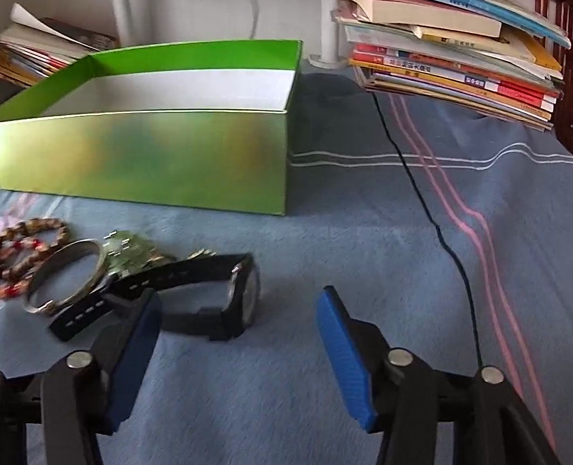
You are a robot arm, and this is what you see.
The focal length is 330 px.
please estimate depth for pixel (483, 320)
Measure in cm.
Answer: 15.8cm
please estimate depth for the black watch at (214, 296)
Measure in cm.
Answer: 17.1cm
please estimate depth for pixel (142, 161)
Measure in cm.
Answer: 19.5cm
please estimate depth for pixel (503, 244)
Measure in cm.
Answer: 19.6cm
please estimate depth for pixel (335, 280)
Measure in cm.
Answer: 18.1cm
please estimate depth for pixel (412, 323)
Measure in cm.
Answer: 16.0cm
